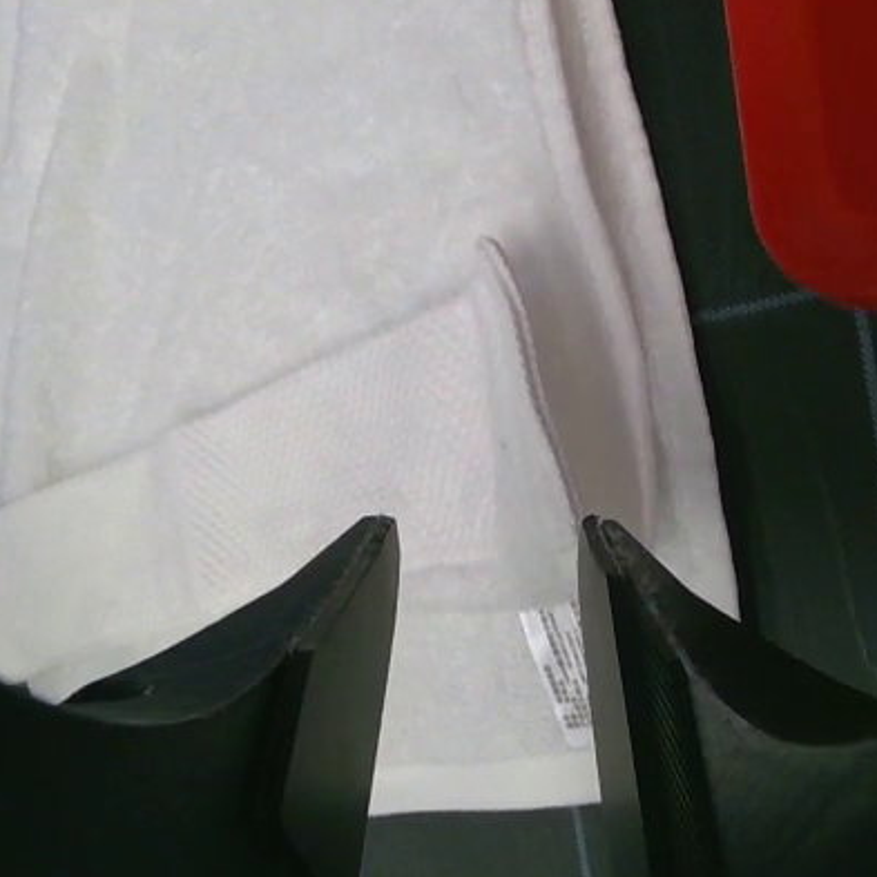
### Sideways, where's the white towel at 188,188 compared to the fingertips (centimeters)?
11.5 cm to the left.

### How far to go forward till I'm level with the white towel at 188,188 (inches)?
7.7 in.

